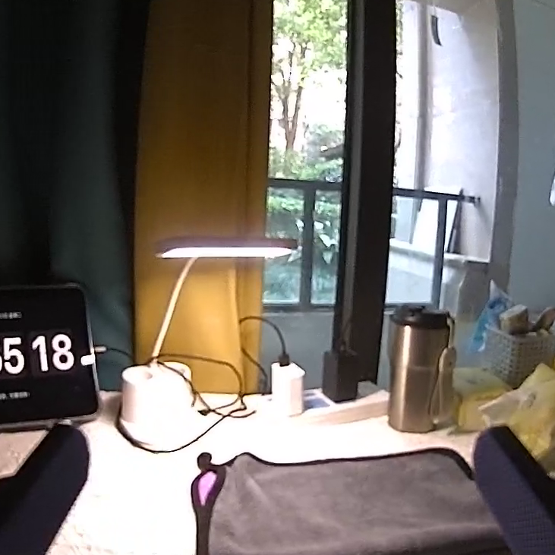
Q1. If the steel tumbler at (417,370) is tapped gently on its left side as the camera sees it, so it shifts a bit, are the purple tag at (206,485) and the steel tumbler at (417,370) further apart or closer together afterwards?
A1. further apart

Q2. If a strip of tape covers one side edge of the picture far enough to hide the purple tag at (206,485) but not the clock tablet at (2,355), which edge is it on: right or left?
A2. right

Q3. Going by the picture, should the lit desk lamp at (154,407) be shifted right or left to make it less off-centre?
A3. right

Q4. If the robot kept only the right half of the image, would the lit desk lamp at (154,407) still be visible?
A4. no

